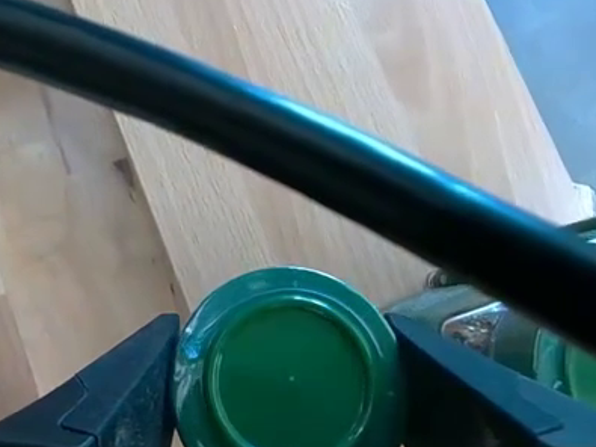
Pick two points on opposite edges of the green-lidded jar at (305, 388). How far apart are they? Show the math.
Physical size: about 4.2 cm
Edges: (175, 407), (400, 375)
Size in the image = sqrt((400 - 175)^2 + (407 - 375)^2) = 227 px
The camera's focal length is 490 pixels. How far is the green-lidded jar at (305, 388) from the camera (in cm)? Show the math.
Distance from the camera = focal length * physical size / size in the image = 490 * 4.2 / 227 = 9.1 cm
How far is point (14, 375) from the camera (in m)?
0.221
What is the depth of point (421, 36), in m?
0.237
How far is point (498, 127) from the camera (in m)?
0.236
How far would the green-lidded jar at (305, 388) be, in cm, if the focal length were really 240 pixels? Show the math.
Distance from the camera = focal length * physical size / size in the image = 240 * 4.2 / 227 = 4.4 cm
